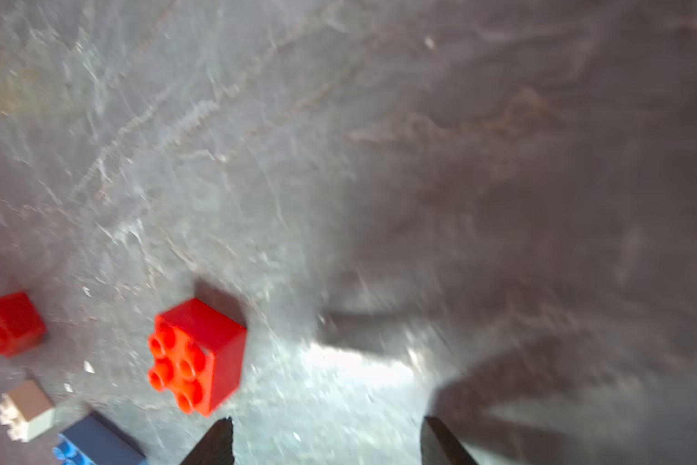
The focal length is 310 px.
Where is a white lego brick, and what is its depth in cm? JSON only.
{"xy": [24, 409], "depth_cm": 24.6}
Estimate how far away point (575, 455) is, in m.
0.083
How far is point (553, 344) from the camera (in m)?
0.079
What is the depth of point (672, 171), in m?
0.061
